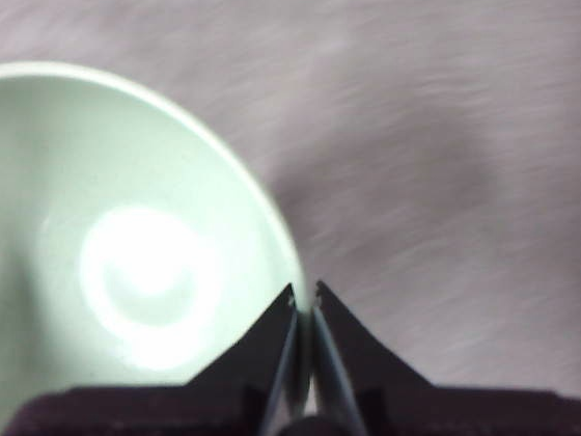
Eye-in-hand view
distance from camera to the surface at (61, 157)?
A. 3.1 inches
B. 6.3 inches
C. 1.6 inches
B
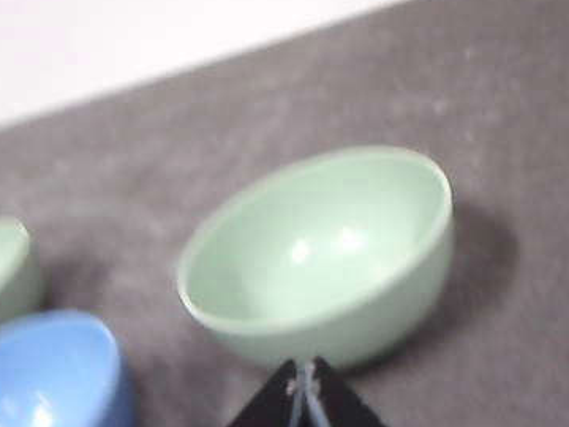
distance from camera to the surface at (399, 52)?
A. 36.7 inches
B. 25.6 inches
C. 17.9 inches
B
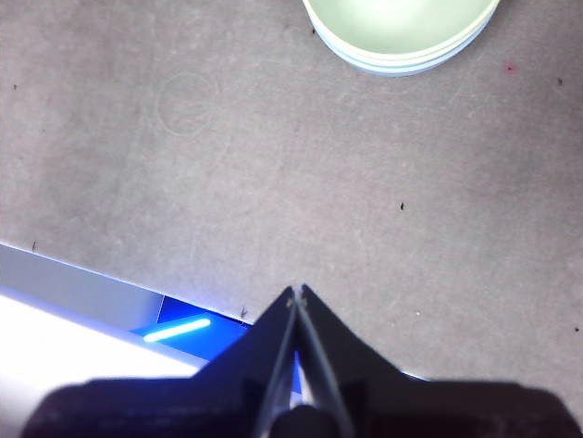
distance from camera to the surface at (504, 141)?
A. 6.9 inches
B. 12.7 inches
B
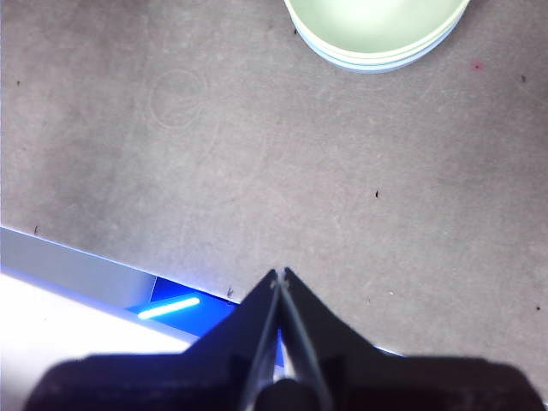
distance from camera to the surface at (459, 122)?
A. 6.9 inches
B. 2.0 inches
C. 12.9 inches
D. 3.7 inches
C
